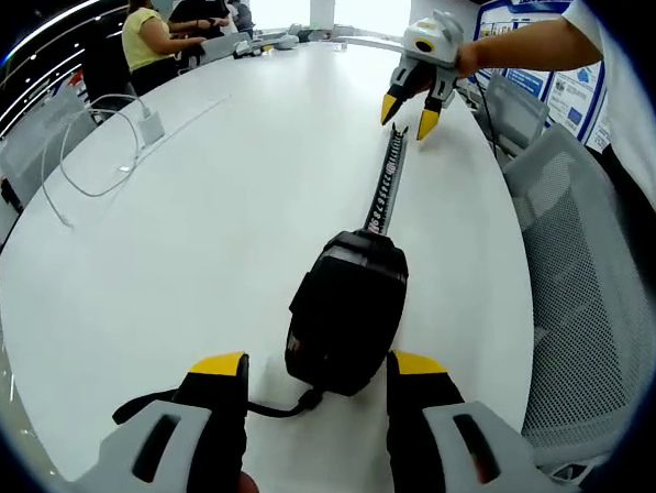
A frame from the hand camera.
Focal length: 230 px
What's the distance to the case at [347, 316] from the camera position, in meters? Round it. 0.09 meters
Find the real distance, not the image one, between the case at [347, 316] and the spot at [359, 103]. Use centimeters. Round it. 46 centimeters
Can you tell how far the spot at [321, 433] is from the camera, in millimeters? 118 millimeters
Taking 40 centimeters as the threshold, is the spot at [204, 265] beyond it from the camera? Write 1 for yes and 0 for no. 0
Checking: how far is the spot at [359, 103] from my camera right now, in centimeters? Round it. 41 centimeters
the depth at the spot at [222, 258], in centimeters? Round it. 19 centimeters
